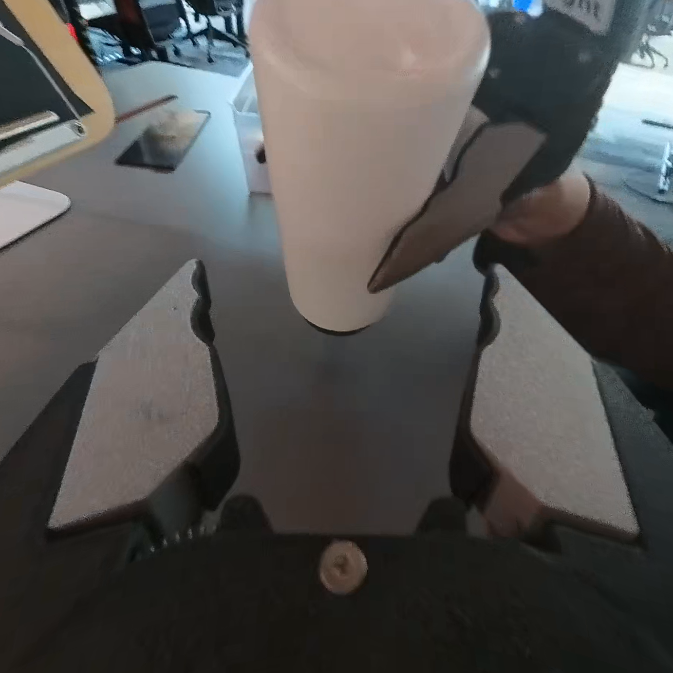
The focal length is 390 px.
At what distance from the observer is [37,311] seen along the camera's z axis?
0.312 meters

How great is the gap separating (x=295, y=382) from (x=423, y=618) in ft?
0.792

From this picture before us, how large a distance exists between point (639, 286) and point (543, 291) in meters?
0.070

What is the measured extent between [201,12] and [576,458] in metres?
4.261

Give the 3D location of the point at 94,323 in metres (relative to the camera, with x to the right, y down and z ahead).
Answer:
(-0.186, -0.012, 0.308)

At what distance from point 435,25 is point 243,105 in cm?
38.2

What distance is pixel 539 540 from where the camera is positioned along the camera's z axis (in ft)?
0.209

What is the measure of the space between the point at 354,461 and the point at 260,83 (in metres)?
0.210

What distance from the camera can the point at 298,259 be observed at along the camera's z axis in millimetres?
182

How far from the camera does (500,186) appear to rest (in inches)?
6.13

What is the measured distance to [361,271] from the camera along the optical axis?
0.579 ft

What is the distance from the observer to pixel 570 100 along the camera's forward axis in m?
0.161

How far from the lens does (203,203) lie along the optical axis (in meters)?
0.431

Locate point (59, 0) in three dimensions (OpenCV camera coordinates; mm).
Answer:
(-534, -647, 700)

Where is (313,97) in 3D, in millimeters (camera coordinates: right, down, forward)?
(-6, -65, 100)

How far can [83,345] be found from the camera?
0.293 meters

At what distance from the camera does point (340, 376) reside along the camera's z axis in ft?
0.960
